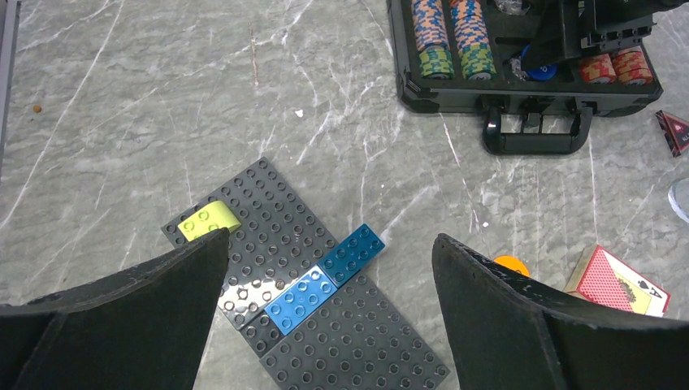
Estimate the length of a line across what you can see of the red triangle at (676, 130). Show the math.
Actual span ~ 5.4 cm
Edge pixels: (669, 113), (684, 149)
Apparent span = sqrt((684 - 669)**2 + (149 - 113)**2) = 39 px
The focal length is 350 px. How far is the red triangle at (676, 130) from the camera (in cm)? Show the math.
Distance = focal length * actual span / apparent span = 350 * 5.4 / 39 = 48.5 cm
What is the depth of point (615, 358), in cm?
5.1
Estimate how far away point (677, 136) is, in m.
0.474
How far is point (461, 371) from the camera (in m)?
0.112
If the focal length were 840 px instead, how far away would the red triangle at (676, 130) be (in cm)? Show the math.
Distance = focal length * actual span / apparent span = 840 * 5.4 / 39 = 116.3 cm
